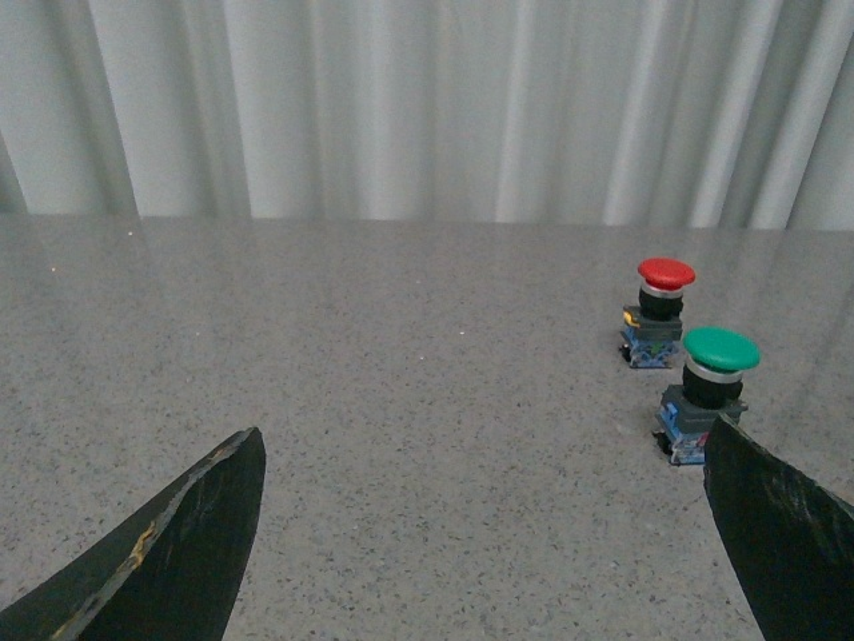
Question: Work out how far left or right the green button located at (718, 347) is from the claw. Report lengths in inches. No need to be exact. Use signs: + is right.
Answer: 6

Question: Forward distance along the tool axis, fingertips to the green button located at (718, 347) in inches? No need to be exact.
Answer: 6

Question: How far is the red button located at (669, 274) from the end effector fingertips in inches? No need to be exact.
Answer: 12

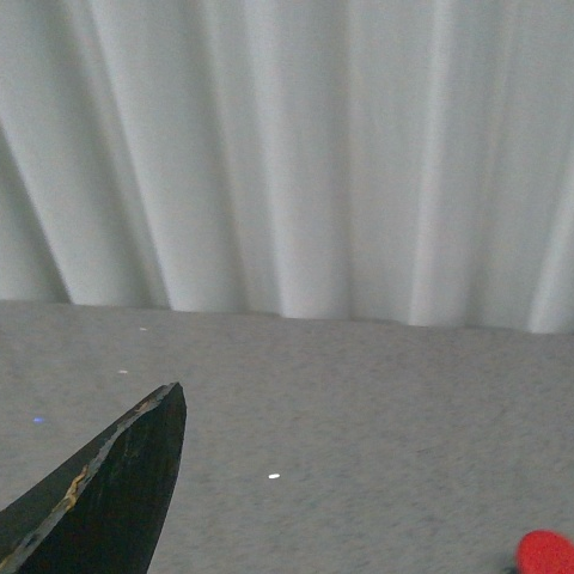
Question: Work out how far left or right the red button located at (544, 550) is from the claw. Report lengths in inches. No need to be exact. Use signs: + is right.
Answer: 4

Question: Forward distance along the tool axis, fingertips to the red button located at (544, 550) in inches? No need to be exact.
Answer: 3

